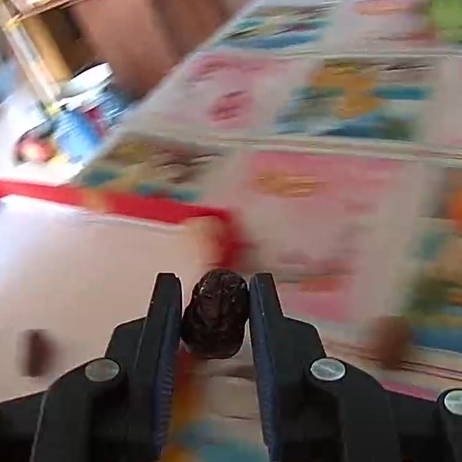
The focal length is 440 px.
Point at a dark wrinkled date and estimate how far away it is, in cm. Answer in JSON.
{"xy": [217, 312], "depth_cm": 10.9}
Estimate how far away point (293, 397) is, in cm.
7.4
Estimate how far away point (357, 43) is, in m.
0.430
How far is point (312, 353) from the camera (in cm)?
8.7
